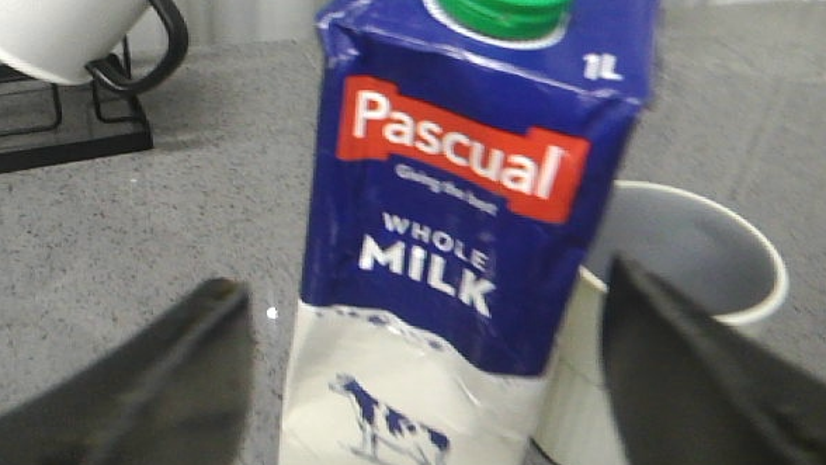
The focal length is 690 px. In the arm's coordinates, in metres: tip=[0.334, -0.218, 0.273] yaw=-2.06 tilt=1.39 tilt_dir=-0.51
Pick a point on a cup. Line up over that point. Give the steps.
Cup: pixel (684, 236)
Going straight down, the gripper lands: below the image
Offset right in the image ≈ 0.121 m
Offset up in the image ≈ 0.148 m
Image right, in the arm's axes = (cos(yaw), sin(yaw)) = (cos(-2.06), sin(-2.06)) = (-0.470, -0.883)
Image up, in the arm's axes = (-sin(yaw), cos(yaw)) = (0.883, -0.470)
Move = offset right × image right + offset up × image up = 0.121 × (-0.470, -0.883) + 0.148 × (0.883, -0.470) = (0.074, -0.176) m
Goal = tip + move = (0.334, -0.218) + (0.074, -0.176) = (0.408, -0.394) m
Length of the move = √(0.074² + (-0.176)²) = 0.191 m
Lined up already (within 0.02 m)? 0.191 ≥ 0.02, so no
